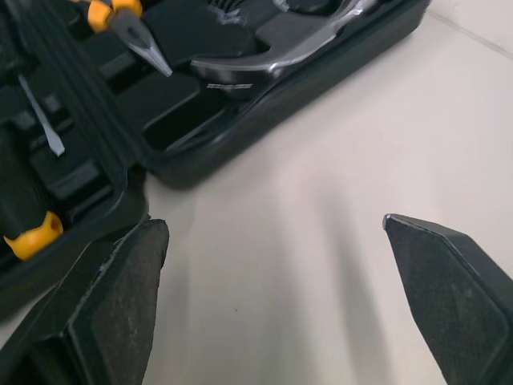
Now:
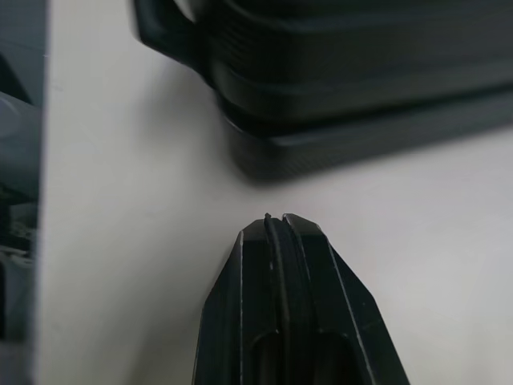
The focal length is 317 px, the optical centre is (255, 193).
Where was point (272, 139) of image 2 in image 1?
moved
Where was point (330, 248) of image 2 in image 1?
on the gripper
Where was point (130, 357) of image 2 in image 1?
out of view
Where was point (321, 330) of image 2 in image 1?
on the gripper
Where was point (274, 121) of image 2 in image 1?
moved
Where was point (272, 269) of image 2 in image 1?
on the gripper
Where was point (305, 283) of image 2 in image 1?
on the gripper
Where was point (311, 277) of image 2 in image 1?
on the gripper
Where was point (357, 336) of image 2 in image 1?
on the gripper
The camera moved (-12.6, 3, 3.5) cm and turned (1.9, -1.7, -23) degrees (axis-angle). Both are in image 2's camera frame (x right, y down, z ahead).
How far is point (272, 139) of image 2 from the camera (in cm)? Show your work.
Match in image 1: it moved, so can't triangulate
Depth ≈ 8.8 cm
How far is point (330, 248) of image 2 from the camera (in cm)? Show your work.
Match in image 1: it moves with the camera, so can't triangulate
Depth ≈ 7.1 cm
